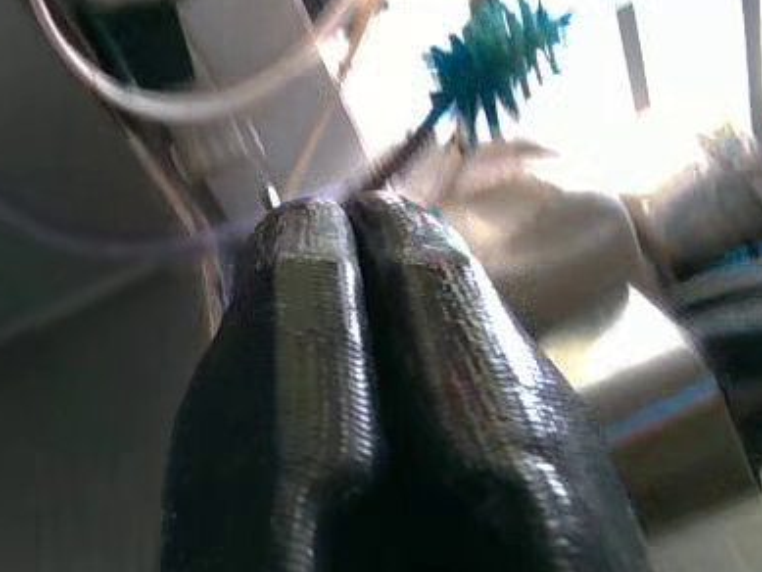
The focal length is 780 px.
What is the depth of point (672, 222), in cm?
53.8
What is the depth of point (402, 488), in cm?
6.0
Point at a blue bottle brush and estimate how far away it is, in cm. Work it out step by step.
Pixel: (494, 57)
Opposite edges: (444, 117), (542, 5)
Apparent size = sqrt((542 - 444)^2 + (117 - 5)^2) = 149 px
Real size: about 7.7 cm
Depth = focal length * real size / apparent size = 780 * 7.7 / 149 = 40.3 cm
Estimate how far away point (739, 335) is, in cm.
44.9
